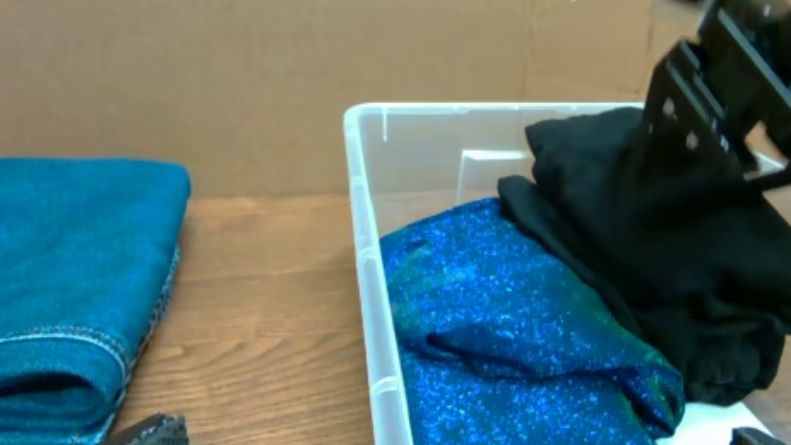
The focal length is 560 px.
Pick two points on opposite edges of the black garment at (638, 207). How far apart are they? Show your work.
Actual span: about 20.0 cm
Opposite edges: (544, 122), (783, 337)
Span in the image = sqrt((783 - 544)^2 + (337 - 122)^2) = 321 px
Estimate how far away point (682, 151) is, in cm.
27.4
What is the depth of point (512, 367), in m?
0.289
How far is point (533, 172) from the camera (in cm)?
38.2
